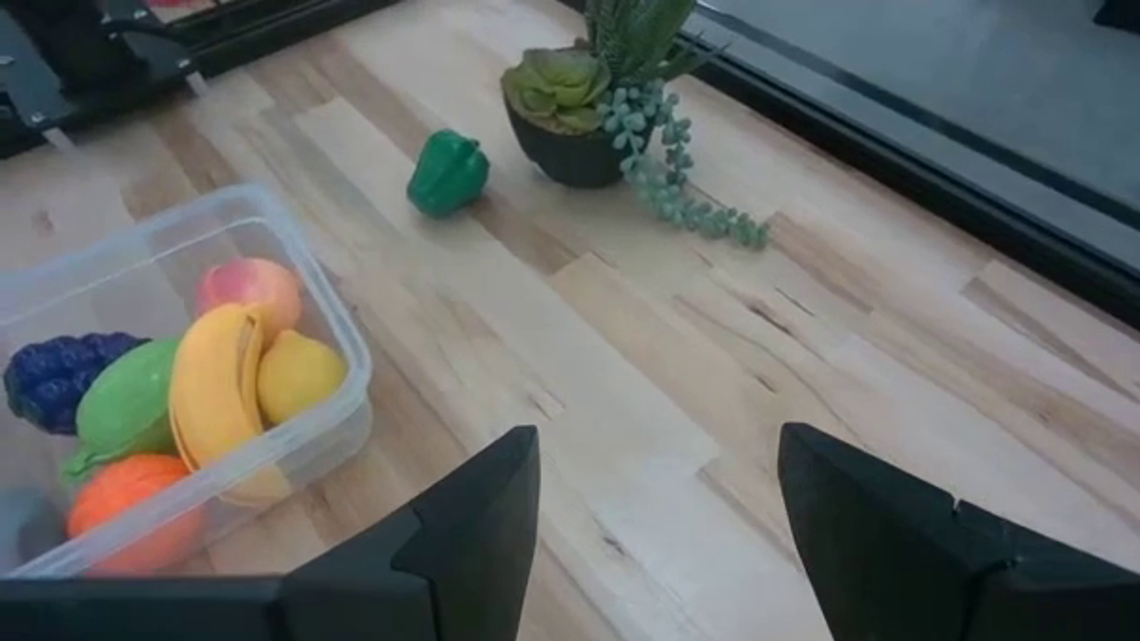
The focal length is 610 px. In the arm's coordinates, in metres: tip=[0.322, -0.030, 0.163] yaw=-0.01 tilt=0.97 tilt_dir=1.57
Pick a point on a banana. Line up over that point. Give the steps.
Banana: pixel (215, 376)
Going straight down, the gripper lands at: (634, 630)
Offset right in the image ≈ -0.186 m
Offset up in the image ≈ 0.095 m
Image right, in the arm's axes = (cos(yaw), sin(yaw)) = (cos(-0.01), sin(-0.01)) = (1.000, -0.010)
Image up, in the arm's axes = (-sin(yaw), cos(yaw)) = (0.010, 1.000)
Move = offset right × image right + offset up × image up = -0.186 × (1.000, -0.010) + 0.095 × (0.010, 1.000) = (-0.185, 0.097) m
Target = tip + move = (0.322, -0.030) + (-0.185, 0.097) = (0.137, 0.067) m
Length of the move = √((-0.185)² + 0.097²) = 0.209 m
Already lined up (within 0.02 m)? 0.209 ≥ 0.02, so no
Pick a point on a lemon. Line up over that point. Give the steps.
Lemon: pixel (303, 367)
Going straight down, the gripper lands at: (634, 630)
Offset right in the image ≈ -0.158 m
Offset up in the image ≈ 0.110 m
Image right, in the arm's axes = (cos(yaw), sin(yaw)) = (cos(-0.01), sin(-0.01)) = (1.000, -0.010)
Image up, in the arm's axes = (-sin(yaw), cos(yaw)) = (0.010, 1.000)
Move = offset right × image right + offset up × image up = -0.158 × (1.000, -0.010) + 0.110 × (0.010, 1.000) = (-0.157, 0.112) m
Target = tip + move = (0.322, -0.030) + (-0.157, 0.112) = (0.165, 0.082) m
Length of the move = √((-0.157)² + 0.112²) = 0.193 m
Already lined up (within 0.02 m)? 0.193 ≥ 0.02, so no
